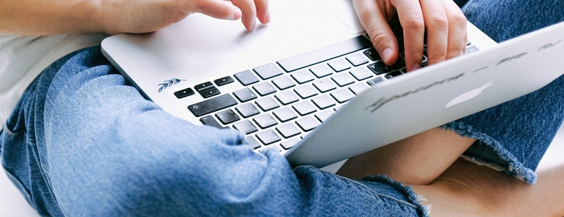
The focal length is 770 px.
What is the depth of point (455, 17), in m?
0.707
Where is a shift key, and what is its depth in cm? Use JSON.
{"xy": [212, 105], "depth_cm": 63.2}
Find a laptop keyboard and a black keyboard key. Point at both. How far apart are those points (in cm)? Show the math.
Laptop keyboard: pixel (291, 92), depth ≈ 65.7 cm
Black keyboard key: pixel (325, 54), depth ≈ 70.3 cm
Gap in the image plane ≈ 4.8 cm
Depth gap = 70.3 - 65.7 = 4.6 cm
Distance = √(gap in the image plane² + depth gap²) = √(4.8² + 4.6²) = 6.6 cm
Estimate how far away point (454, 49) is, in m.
0.701
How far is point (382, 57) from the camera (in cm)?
70.4
